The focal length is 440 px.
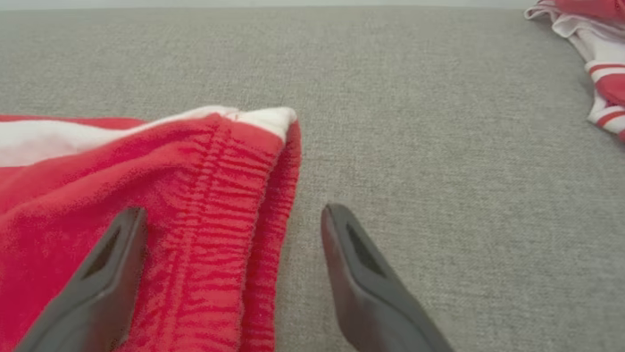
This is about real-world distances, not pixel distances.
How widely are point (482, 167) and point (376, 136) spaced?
0.046 meters

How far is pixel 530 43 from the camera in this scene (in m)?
0.293

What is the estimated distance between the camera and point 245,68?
0.257m

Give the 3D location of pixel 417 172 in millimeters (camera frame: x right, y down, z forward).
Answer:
(43, -1, 191)

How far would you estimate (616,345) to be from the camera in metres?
0.141

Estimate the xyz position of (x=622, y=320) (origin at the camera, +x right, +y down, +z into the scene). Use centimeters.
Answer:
(9.6, 4.5, 14.7)

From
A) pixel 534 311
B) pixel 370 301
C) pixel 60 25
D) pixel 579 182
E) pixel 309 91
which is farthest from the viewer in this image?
pixel 60 25

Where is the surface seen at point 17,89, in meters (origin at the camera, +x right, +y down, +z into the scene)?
(-0.161, -0.048, 0.225)

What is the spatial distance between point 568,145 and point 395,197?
8.6cm

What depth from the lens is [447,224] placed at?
6.77 inches

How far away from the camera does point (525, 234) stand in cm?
17.0

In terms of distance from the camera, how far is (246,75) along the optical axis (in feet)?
0.818

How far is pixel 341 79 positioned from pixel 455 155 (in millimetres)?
79

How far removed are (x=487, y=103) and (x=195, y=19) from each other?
0.670ft

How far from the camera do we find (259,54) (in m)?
0.271

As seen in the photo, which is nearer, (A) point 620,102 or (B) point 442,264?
(B) point 442,264

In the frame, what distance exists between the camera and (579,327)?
5.68 inches

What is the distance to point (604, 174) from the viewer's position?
0.645 ft

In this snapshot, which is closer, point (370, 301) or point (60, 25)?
point (370, 301)

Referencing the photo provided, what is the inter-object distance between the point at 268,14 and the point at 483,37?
5.70 inches

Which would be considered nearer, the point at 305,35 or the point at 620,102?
the point at 620,102

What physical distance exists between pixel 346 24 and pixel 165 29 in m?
0.125

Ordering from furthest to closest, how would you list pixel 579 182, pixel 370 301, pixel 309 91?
pixel 309 91 > pixel 579 182 > pixel 370 301
